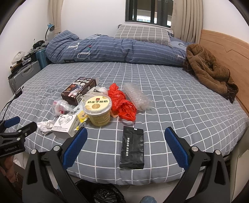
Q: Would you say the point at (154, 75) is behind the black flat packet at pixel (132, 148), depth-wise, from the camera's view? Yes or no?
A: Yes.
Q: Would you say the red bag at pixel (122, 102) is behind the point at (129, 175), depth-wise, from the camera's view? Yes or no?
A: Yes.
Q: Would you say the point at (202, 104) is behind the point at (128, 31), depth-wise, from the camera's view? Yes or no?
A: No.
